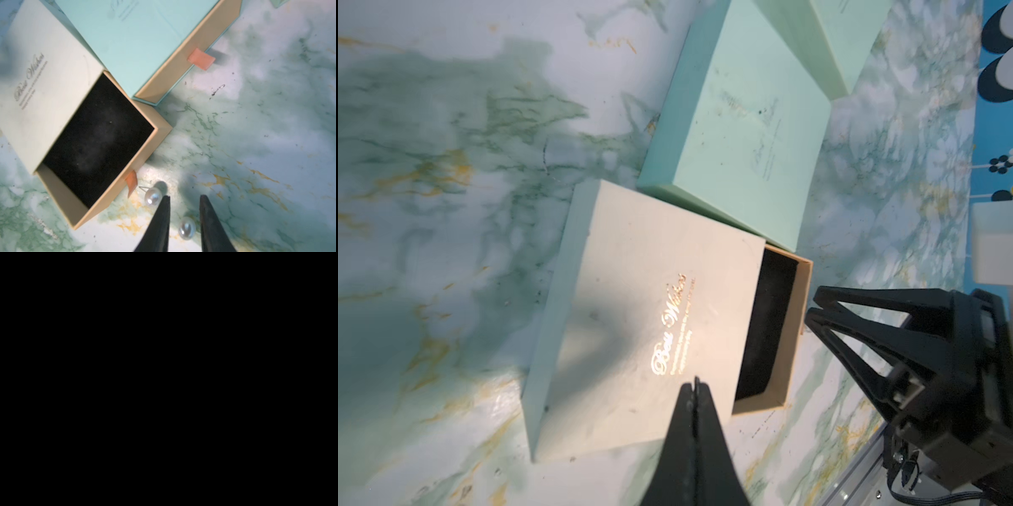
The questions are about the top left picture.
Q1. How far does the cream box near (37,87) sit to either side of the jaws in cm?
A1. Left by 10.7 centimeters

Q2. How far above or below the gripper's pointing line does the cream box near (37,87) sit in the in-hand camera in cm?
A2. Up by 6.4 centimeters

